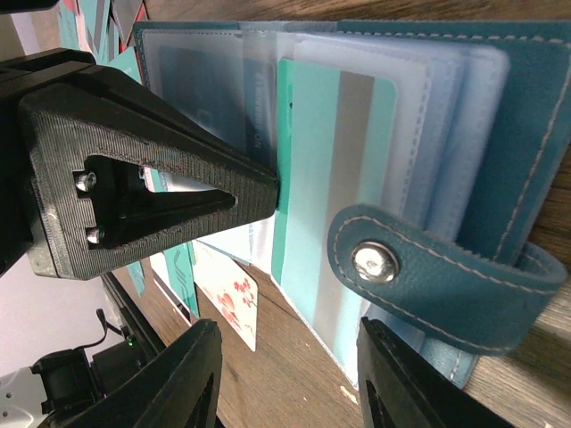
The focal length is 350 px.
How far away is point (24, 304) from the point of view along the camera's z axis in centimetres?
67.1

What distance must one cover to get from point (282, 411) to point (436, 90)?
194mm

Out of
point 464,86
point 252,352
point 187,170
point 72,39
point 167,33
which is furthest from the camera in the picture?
point 72,39

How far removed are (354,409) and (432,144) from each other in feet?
0.394

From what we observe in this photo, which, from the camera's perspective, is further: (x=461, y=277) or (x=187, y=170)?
(x=187, y=170)

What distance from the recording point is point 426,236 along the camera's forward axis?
70 millimetres

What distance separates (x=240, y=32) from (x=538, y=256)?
0.346 feet

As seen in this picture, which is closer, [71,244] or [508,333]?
[508,333]

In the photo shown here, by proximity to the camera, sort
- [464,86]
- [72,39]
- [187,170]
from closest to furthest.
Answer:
[464,86]
[187,170]
[72,39]

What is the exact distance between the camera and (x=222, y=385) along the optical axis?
274 mm

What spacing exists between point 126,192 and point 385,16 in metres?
0.110

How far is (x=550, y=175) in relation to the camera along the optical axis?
0.061 meters

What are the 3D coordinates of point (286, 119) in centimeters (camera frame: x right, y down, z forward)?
(0.1, -2.9, 10.8)

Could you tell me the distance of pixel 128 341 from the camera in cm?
50.5

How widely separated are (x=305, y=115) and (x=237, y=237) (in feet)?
0.252

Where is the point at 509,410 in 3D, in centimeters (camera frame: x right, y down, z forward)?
(5.8, 5.0, 8.8)

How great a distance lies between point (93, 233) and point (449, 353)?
0.373 feet

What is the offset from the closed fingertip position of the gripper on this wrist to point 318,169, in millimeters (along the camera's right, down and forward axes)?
(8, -47, 4)

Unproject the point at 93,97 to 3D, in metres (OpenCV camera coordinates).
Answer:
(-0.058, -0.035, 0.105)

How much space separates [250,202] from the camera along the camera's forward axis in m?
0.124

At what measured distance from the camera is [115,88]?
11.6 cm

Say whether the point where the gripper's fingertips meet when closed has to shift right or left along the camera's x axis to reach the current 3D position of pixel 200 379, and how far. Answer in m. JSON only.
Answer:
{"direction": "left", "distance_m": 0.021}

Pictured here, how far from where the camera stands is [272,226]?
0.434 ft

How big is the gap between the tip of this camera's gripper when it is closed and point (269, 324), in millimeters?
89

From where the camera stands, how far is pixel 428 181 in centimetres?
7.1

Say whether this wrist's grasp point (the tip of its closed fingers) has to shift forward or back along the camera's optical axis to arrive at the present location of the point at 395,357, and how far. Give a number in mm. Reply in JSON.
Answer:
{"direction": "back", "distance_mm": 24}
